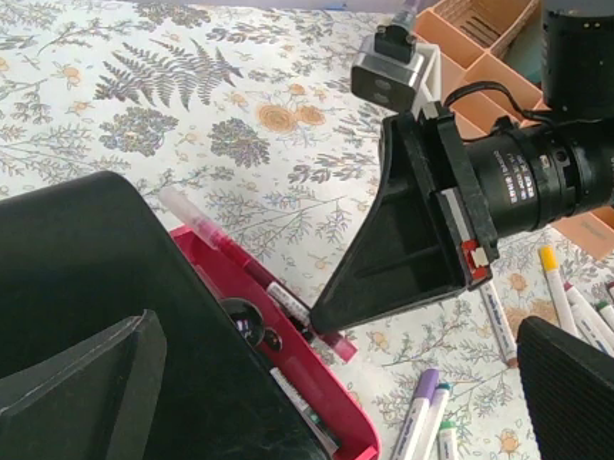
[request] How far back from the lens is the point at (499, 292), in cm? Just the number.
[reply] 57.9
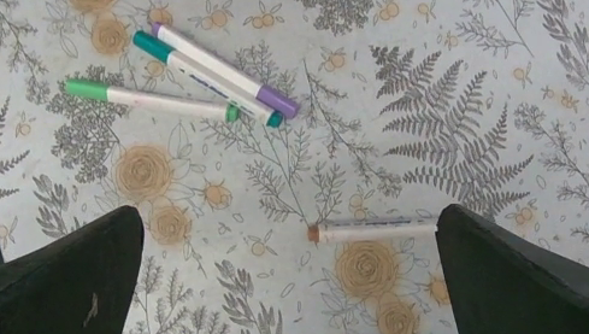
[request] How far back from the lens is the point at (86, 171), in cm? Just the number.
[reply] 36.9
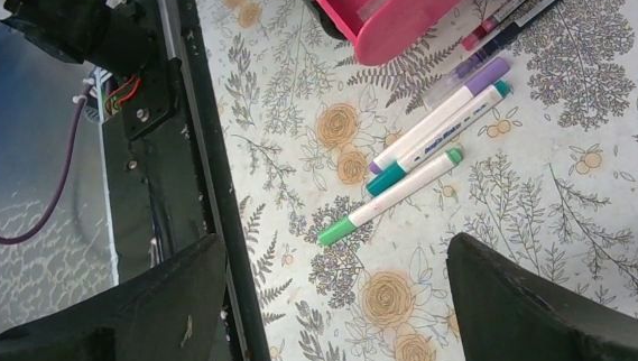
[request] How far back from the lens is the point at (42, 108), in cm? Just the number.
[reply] 65.8
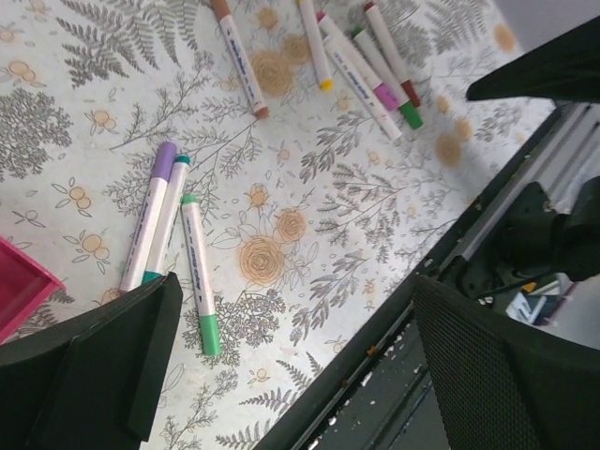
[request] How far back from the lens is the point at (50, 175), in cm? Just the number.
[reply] 27.9
